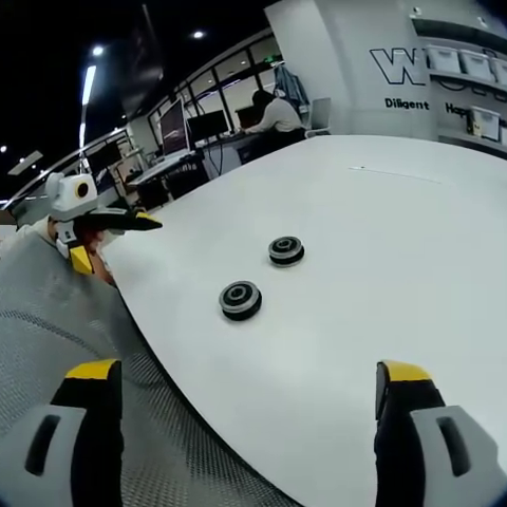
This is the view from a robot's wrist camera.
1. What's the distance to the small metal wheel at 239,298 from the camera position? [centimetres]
22.0
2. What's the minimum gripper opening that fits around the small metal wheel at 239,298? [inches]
1.7
